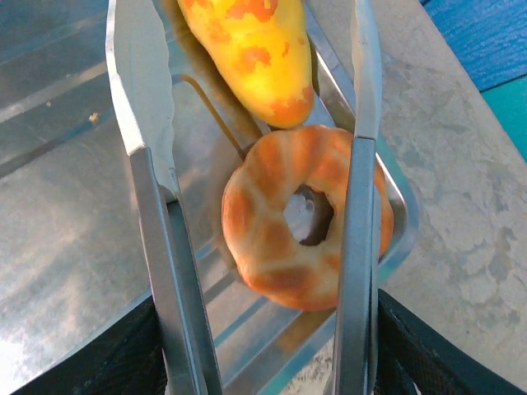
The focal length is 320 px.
Q1. Across and up/down, how far is the metal tray @ <266, 341> from where the TCP is pointing? In centimetres, please. A rough figure will do. Tell me briefly.
A1. Move the gripper 0 cm to the left and 9 cm down.

Q2. How far off is the metal tray @ <266, 341> from whoever took this picture? In centimetres, please. A rough figure will do. Tell me briefly.
A2. Estimated at 19 cm.

